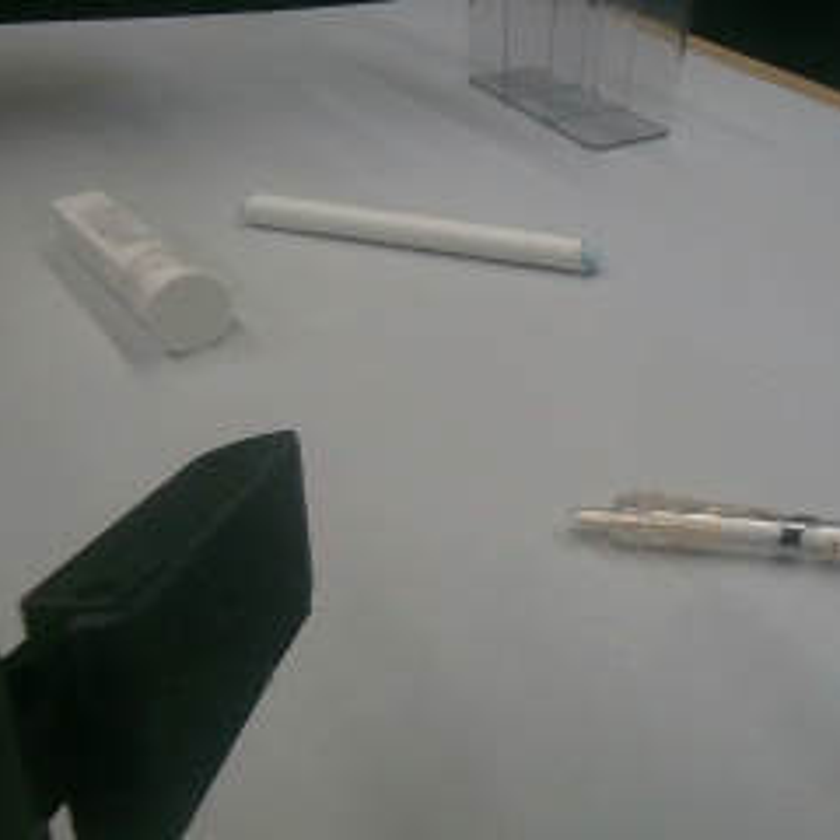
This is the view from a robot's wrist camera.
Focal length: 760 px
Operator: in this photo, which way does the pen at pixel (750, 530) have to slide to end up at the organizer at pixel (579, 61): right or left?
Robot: Left.
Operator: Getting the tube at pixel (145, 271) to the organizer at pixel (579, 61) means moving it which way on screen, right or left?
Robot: Right.
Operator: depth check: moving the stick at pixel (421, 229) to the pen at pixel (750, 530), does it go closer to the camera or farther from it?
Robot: Closer.
